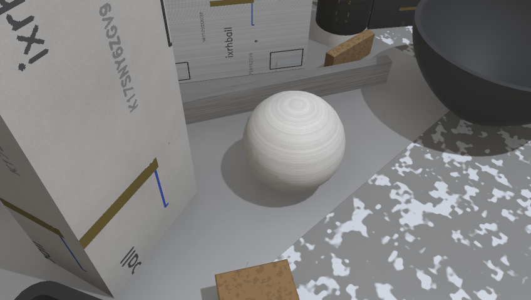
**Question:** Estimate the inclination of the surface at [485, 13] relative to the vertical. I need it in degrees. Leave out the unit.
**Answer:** 24

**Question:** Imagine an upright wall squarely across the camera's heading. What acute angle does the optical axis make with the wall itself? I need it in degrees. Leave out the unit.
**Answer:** 42

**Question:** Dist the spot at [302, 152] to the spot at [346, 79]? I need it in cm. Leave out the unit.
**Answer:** 13

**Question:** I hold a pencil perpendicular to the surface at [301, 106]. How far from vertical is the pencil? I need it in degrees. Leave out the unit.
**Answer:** 8

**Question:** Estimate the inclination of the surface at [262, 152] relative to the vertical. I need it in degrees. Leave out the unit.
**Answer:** 27

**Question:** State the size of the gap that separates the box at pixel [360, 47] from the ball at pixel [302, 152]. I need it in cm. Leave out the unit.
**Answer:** 8

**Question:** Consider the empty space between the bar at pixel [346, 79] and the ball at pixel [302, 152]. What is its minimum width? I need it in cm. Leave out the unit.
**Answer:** 4

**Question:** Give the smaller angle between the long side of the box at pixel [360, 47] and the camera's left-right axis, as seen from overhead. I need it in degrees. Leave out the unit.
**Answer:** 42

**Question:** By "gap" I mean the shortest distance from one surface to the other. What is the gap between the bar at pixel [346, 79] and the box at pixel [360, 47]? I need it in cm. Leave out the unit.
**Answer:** 1

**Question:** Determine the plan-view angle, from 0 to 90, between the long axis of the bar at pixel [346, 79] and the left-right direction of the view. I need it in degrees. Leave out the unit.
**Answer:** 18

